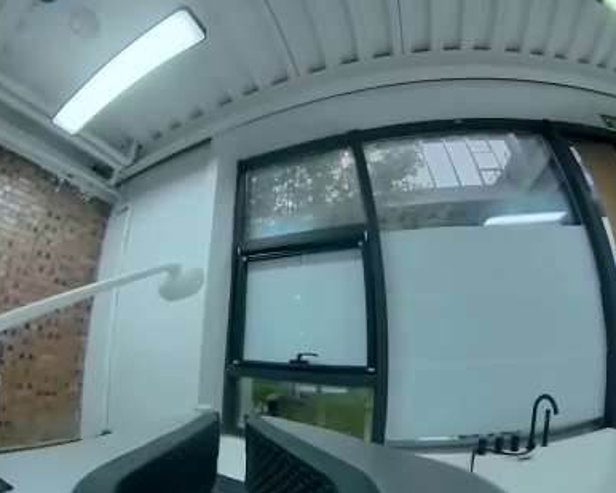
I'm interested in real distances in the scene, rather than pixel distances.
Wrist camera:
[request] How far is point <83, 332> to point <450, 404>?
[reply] They're about 3.61 metres apart.
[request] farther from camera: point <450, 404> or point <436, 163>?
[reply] Point <436, 163> lies farther out.
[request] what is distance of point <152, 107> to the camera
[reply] About 2.12 metres.
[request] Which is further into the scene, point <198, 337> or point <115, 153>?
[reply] It would be point <115, 153>.
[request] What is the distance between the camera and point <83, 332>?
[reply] About 1.85 metres from the camera.
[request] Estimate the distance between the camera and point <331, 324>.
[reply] Point <331, 324> sits about 1.83 metres away.
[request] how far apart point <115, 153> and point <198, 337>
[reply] Somewhere around 2.33 metres.
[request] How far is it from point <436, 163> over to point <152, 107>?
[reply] Roughly 2.80 metres in a straight line.
